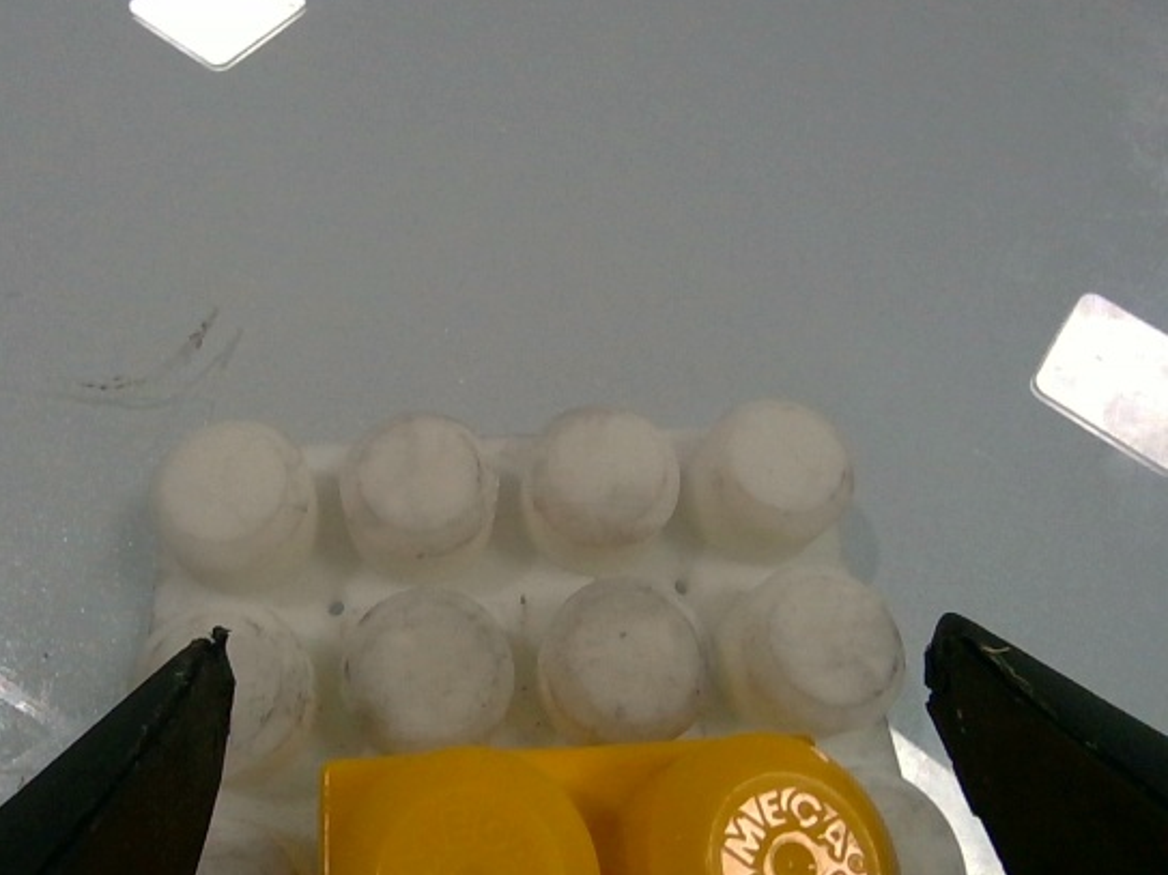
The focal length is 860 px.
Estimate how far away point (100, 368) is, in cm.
17.5
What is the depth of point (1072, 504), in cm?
18.4
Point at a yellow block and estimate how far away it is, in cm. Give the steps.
Pixel: (734, 839)
Endpoints: (321, 841), (889, 841)
Size in the image = 889 − 321 = 568 px
Real size ≈ 5.8 cm
Depth = focal length × real size / size in the image = 860 × 5.8 / 568 = 8.8 cm
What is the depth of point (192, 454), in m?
0.142
